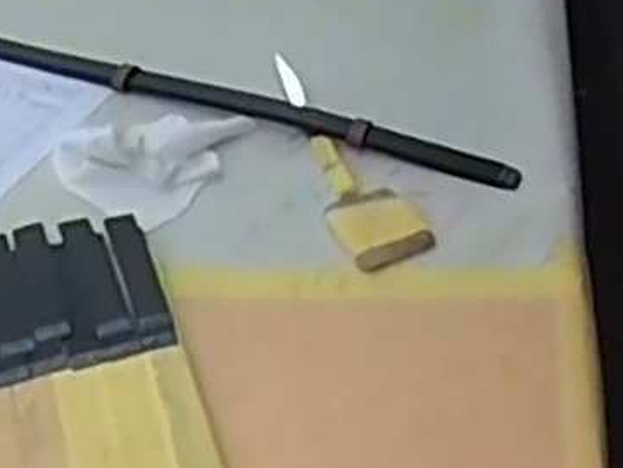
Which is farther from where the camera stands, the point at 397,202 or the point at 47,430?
the point at 397,202

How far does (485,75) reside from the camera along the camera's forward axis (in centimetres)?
80.7

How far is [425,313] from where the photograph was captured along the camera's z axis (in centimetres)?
59.5

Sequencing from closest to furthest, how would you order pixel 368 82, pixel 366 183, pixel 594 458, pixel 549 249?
pixel 594 458 → pixel 549 249 → pixel 366 183 → pixel 368 82

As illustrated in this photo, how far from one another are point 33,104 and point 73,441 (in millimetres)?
294

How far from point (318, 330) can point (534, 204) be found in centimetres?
14.9

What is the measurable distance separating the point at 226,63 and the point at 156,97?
0.680ft

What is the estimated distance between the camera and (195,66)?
0.976 metres

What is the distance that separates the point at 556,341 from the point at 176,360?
184 millimetres

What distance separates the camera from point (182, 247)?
64.7 cm

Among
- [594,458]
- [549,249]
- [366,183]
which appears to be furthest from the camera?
[366,183]

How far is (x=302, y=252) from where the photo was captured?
0.641 metres

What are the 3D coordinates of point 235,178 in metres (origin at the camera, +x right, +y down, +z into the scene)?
(-0.044, -0.032, 0.703)

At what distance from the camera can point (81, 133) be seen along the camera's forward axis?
2.289 feet

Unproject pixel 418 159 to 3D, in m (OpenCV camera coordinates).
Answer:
(0.062, -0.043, 0.695)

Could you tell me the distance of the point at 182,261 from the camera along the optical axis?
2.101 ft

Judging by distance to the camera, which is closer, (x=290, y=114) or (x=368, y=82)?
(x=290, y=114)

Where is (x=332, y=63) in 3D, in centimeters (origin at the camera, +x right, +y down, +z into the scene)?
(1.6, -12.7, 89.2)

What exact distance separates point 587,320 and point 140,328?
0.221 m

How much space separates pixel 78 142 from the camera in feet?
2.286

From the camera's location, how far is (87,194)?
0.698 metres

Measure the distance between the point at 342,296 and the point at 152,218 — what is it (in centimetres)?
13.7
